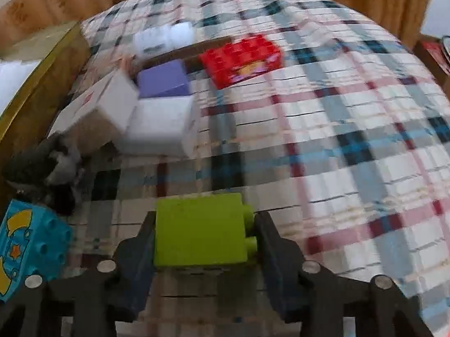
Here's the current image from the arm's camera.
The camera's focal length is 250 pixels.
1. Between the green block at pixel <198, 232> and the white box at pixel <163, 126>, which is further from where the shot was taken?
The white box, it's more distant.
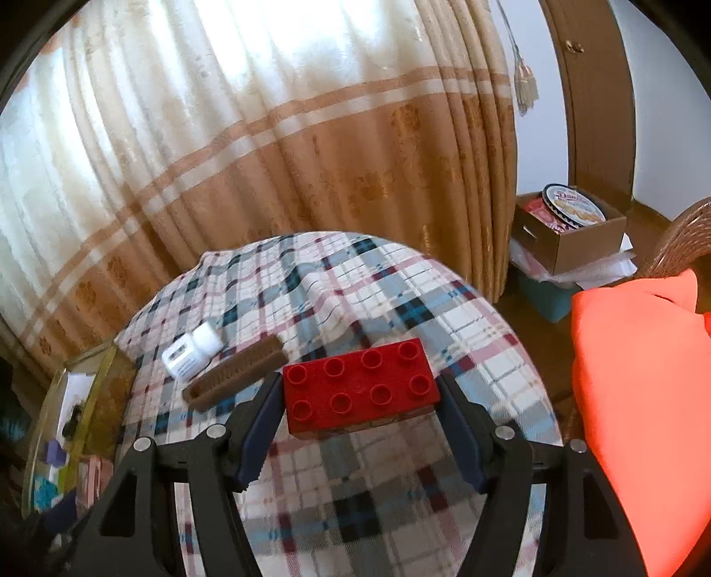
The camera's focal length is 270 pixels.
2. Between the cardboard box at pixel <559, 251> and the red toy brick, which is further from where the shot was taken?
The cardboard box, it's more distant.
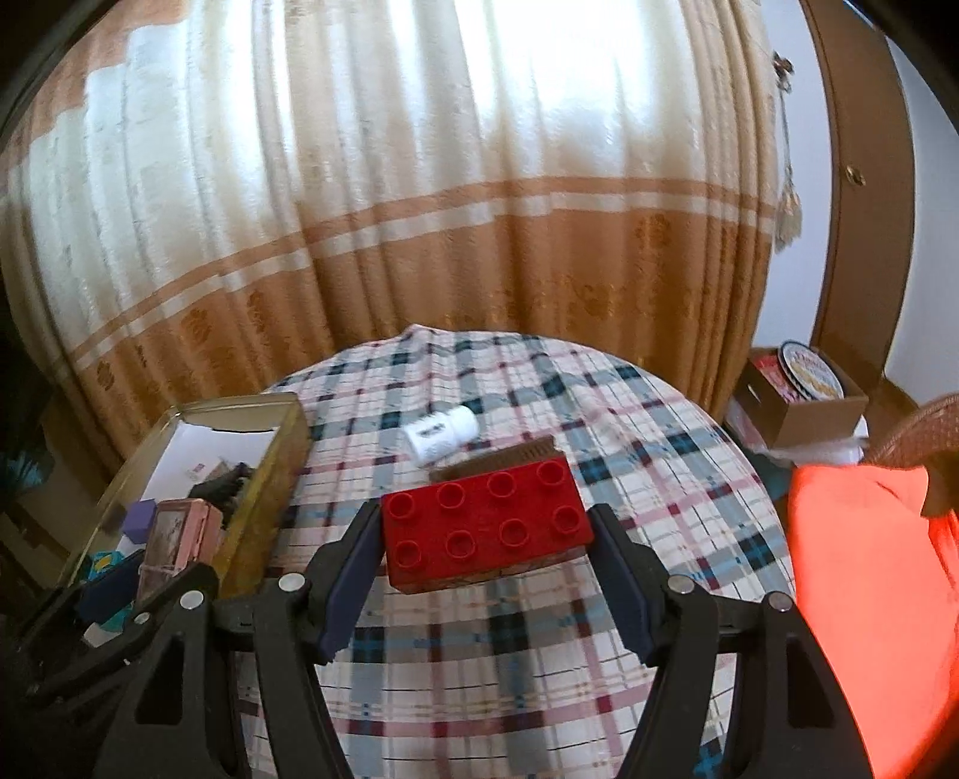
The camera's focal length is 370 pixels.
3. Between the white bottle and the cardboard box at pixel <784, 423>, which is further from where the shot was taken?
The cardboard box, it's more distant.
